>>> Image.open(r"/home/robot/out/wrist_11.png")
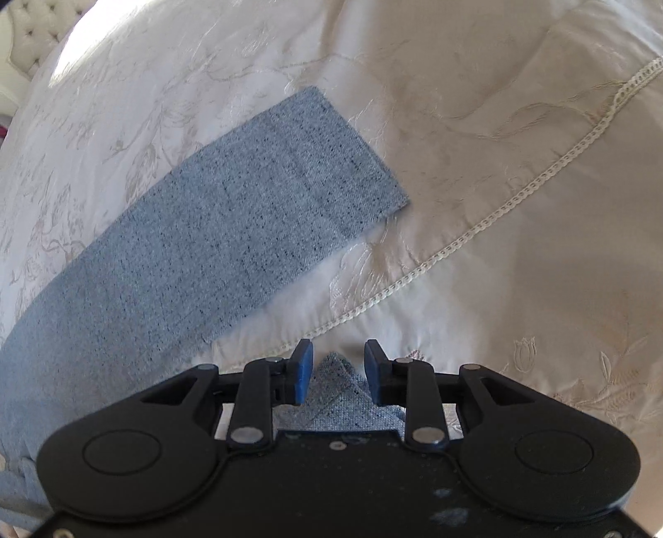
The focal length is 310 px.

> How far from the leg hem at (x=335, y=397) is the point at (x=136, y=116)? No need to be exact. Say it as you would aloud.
thirty-eight centimetres
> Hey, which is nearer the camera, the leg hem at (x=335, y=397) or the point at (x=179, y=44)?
the leg hem at (x=335, y=397)
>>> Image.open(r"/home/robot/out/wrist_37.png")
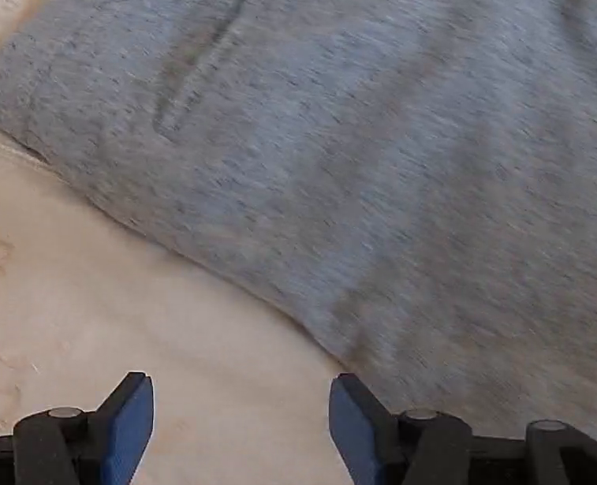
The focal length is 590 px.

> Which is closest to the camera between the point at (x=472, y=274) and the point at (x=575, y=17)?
the point at (x=472, y=274)
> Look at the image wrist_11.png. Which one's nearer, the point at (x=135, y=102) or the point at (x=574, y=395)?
the point at (x=574, y=395)
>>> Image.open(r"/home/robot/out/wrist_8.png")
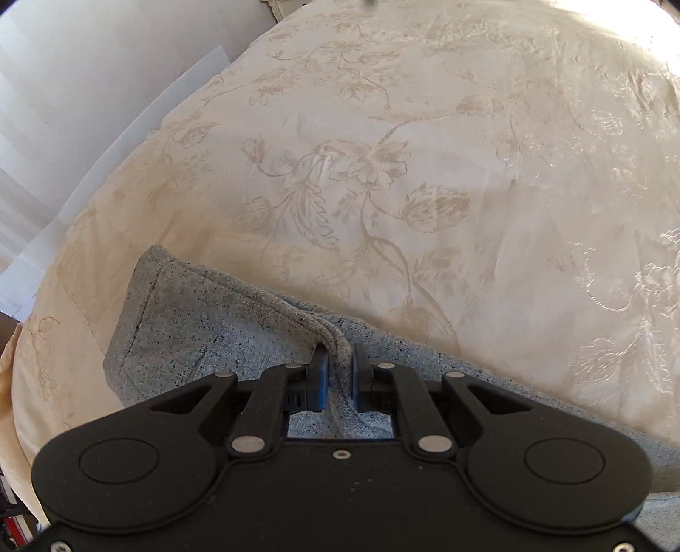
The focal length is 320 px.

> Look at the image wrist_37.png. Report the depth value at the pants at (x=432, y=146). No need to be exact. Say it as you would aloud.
twenty-five centimetres
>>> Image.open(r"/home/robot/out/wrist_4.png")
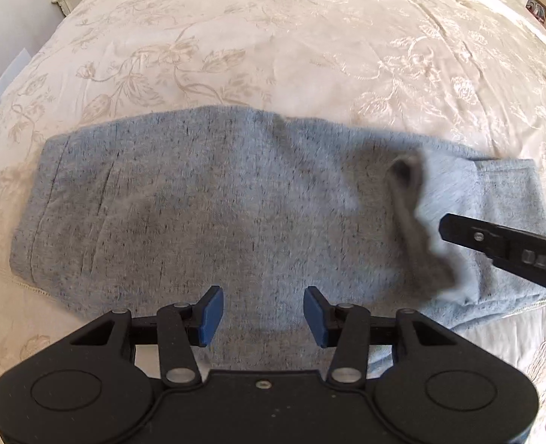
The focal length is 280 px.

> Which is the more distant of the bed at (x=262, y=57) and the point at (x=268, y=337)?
the bed at (x=262, y=57)
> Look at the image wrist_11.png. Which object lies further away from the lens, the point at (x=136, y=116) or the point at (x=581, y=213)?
the point at (x=136, y=116)
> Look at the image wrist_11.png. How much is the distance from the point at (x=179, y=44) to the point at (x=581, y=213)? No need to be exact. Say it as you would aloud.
fifty-one centimetres
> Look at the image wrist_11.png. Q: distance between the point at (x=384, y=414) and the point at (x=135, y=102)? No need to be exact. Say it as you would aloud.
forty-five centimetres
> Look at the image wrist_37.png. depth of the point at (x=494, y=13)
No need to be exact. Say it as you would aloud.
twenty-eight centimetres
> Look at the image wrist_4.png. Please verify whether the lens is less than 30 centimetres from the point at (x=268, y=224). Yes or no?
yes
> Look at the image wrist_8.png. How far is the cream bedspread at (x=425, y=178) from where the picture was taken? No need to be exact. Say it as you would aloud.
twenty-seven centimetres
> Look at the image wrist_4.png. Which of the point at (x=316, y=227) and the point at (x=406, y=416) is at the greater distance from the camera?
the point at (x=316, y=227)
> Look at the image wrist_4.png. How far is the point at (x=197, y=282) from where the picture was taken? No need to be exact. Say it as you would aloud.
twenty centimetres
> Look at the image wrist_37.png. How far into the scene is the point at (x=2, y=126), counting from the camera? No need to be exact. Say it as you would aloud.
twenty-eight centimetres
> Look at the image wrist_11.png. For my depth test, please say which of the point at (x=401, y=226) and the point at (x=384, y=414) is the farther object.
the point at (x=401, y=226)
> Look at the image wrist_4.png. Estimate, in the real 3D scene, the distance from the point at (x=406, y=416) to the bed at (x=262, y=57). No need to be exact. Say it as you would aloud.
thirty-seven centimetres
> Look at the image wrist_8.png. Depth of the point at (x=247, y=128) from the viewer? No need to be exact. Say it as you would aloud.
thirty-five centimetres
